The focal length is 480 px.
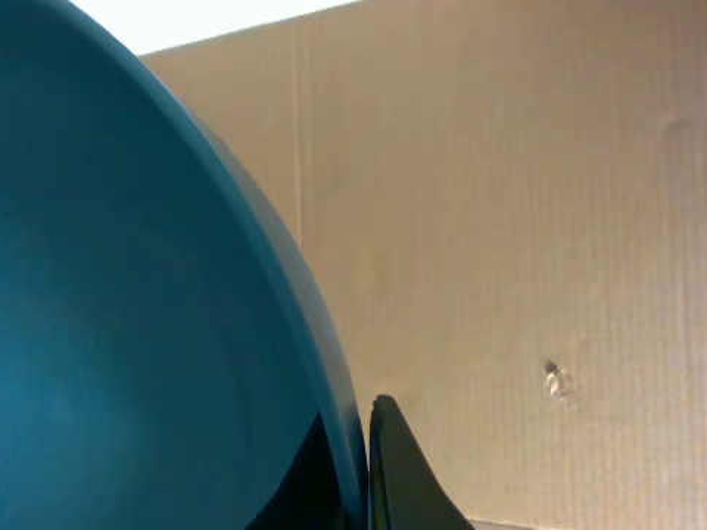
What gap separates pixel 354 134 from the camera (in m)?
0.382

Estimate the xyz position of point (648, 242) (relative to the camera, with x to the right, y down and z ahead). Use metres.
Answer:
(0.196, -0.015, 0.318)

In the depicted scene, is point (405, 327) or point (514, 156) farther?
point (405, 327)

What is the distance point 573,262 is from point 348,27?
0.253 m

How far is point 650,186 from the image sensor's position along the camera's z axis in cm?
31.9

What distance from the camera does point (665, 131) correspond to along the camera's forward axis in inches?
12.47

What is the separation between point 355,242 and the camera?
38.2 cm

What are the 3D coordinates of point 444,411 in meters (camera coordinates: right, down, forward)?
(0.068, 0.111, 0.363)

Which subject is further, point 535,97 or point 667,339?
point 535,97

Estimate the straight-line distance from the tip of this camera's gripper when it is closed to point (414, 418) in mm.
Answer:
293

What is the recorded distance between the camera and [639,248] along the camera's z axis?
31.9 centimetres

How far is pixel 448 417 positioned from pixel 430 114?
0.755ft

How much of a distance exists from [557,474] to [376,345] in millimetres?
158

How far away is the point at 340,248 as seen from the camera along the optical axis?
38.5cm

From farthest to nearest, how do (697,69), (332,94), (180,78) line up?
(180,78) → (332,94) → (697,69)

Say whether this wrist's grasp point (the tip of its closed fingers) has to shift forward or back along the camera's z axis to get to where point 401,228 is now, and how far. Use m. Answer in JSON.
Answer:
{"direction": "forward", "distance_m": 0.274}

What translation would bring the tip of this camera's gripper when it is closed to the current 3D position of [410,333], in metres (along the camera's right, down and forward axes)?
(0.045, 0.018, 0.274)

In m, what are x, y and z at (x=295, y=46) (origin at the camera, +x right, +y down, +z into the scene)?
(-0.049, -0.184, 0.399)

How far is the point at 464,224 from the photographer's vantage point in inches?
13.94

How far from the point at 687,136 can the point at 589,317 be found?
13.4 centimetres

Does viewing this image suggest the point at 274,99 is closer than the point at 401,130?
No

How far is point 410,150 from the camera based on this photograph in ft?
1.204

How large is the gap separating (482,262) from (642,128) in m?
0.138

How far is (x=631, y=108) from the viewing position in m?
0.323

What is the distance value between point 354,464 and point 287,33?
1.336ft

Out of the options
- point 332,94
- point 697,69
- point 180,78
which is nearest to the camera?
point 697,69

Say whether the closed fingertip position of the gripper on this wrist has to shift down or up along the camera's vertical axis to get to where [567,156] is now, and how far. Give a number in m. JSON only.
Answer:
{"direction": "up", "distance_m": 0.110}
